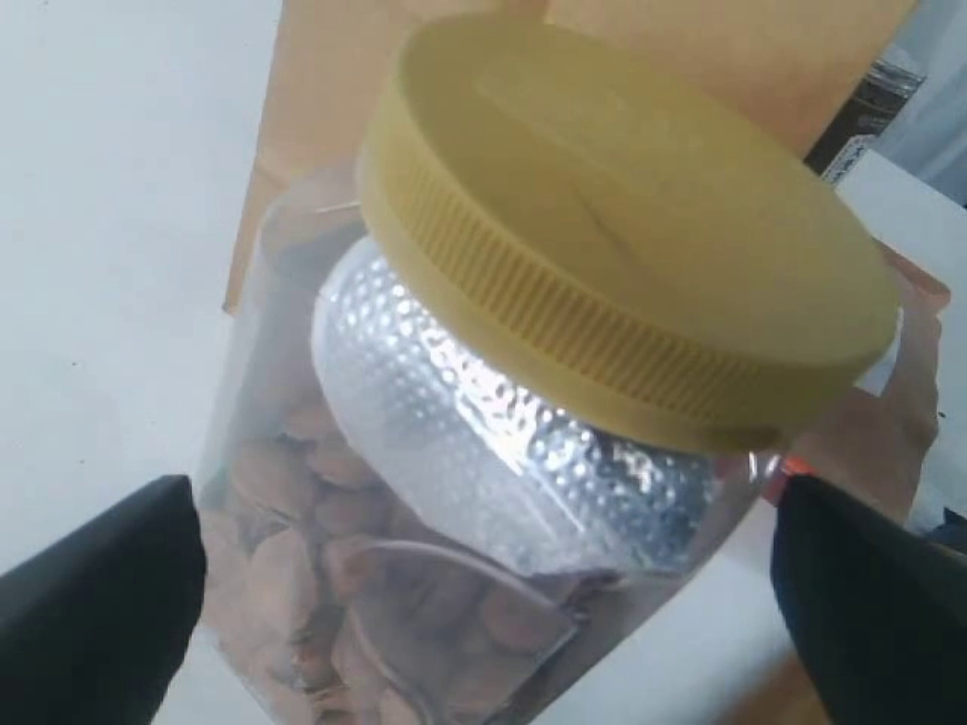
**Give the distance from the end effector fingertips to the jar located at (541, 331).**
Roughly 0.043 m.

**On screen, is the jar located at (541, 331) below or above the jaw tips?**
Above.

